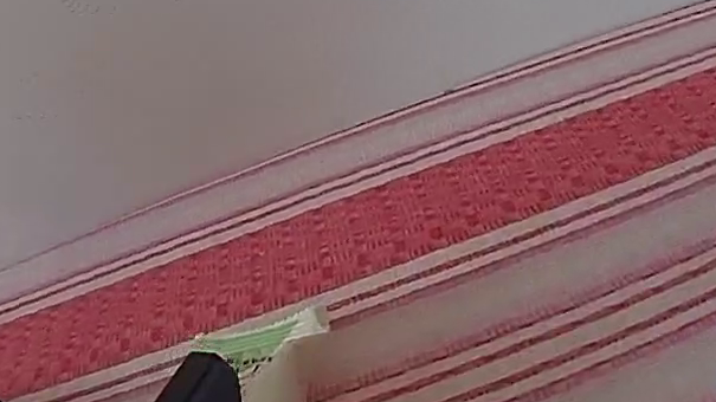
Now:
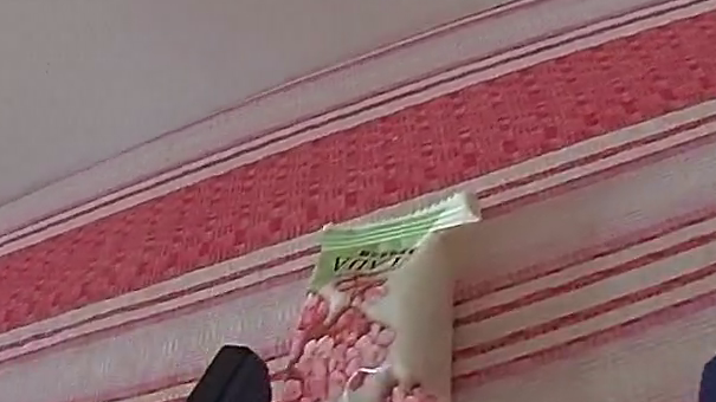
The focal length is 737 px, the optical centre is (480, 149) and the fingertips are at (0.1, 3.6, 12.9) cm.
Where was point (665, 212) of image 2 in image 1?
[499, 316]
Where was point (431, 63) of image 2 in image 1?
[295, 181]
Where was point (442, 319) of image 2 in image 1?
out of view
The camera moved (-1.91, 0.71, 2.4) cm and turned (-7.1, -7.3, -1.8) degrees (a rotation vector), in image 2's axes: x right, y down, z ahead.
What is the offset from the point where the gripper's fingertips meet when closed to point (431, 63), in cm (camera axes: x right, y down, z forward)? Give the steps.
In image 1: (295, 181)
Lens distortion: too large to triangulate
Depth ≈ 29.5 cm
Right of the camera = (x - centre x) · depth / focal length = (431 - 480) · 29.5 / 737 = -2.0 cm
Down from the camera = (y - centre y) · depth / focal length = (63 - 149) · 29.5 / 737 = -3.4 cm
From the fingertips = (right, down, depth) - fingertips = (-2.0, -3.4, 29.5) - (0.1, 3.6, 12.9) = (-2.1, -7.0, 16.6) cm
If I closed now, would that point be between the fingertips? no
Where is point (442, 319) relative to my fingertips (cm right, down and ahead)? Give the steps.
In image 1: out of view, so can't triangulate
Depth ≈ 17.9 cm
Right of the camera = (x - centre x) · depth / focal length = (442 - 480) · 17.9 / 737 = -0.9 cm
Down from the camera = (y - centre y) · depth / focal length = (319 - 149) · 17.9 / 737 = 4.1 cm
From the fingertips = (right, down, depth) - fingertips = (-0.9, 4.1, 17.9) - (0.1, 3.6, 12.9) = (-1.0, 0.5, 5.0) cm
If I closed now, would that point be between the fingertips? no
